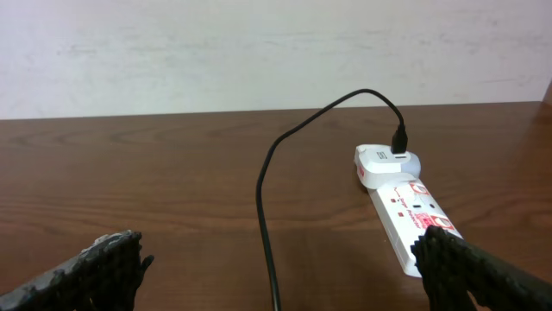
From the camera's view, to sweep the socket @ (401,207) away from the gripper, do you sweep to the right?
yes

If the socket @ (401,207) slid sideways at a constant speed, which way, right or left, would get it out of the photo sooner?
right

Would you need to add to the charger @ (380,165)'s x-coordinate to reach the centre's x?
no

